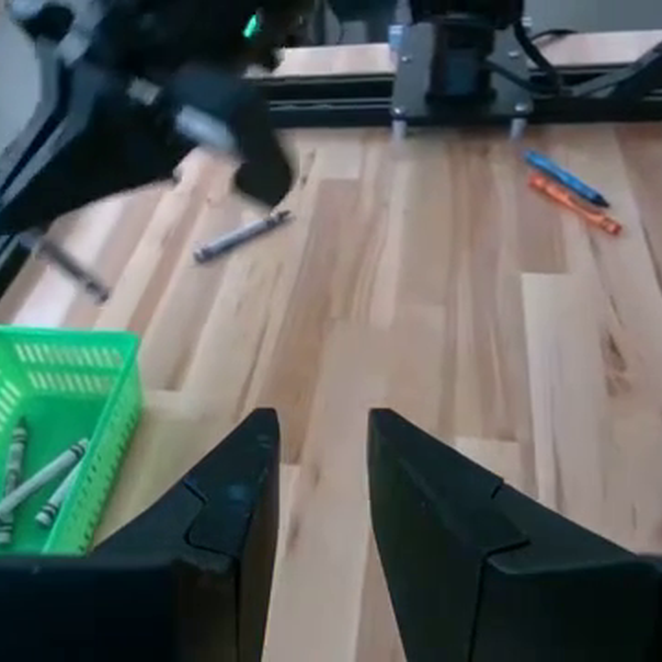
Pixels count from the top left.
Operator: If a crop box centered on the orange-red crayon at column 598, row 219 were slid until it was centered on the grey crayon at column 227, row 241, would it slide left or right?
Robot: left
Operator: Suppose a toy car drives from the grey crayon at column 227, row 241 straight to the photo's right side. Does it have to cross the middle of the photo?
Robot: yes
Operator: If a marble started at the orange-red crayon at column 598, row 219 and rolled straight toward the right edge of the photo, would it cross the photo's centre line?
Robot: no
